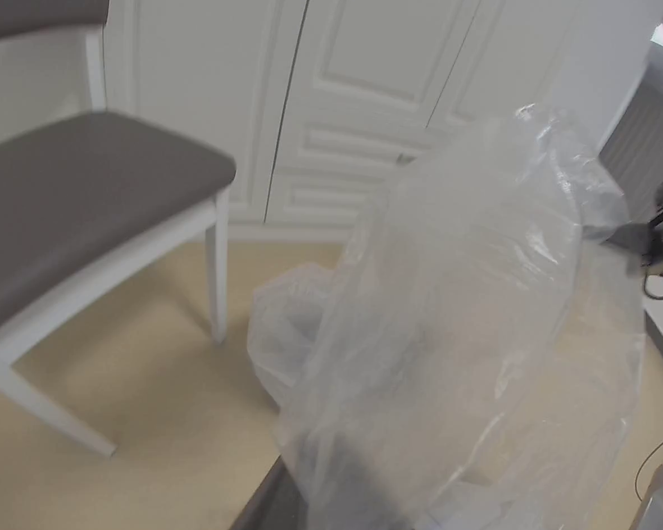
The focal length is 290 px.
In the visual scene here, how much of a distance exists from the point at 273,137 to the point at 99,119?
0.391 metres

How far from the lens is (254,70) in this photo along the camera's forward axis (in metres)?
0.551

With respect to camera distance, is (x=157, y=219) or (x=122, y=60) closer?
(x=157, y=219)

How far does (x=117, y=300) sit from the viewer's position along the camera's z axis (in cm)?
61.6

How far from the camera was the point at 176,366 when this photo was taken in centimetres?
55.2

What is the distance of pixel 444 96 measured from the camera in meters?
0.708

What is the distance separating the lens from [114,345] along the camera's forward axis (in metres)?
0.535

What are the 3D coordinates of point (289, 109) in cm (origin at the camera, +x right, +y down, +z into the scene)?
(-9.6, -36.5, 63.5)

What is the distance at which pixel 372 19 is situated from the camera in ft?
1.745

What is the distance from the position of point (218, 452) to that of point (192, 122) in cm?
69.8

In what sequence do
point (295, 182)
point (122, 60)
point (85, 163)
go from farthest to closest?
1. point (295, 182)
2. point (122, 60)
3. point (85, 163)

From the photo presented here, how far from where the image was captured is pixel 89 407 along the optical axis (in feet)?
1.399

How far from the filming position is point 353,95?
653 mm

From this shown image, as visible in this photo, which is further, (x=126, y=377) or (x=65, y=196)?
(x=126, y=377)

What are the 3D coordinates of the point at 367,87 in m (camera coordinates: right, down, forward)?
(0.088, -0.430, 0.648)

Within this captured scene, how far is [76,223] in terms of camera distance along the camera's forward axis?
0.684ft

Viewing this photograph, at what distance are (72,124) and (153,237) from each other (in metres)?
0.295

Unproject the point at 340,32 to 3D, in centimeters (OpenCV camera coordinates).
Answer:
(2.3, -50.3, 53.9)

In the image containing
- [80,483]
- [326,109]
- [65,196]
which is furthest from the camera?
[326,109]

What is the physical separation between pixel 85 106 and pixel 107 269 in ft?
1.658

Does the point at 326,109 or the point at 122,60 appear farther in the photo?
the point at 326,109

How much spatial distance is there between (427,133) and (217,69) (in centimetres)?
56.7

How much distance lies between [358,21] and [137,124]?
0.492 metres
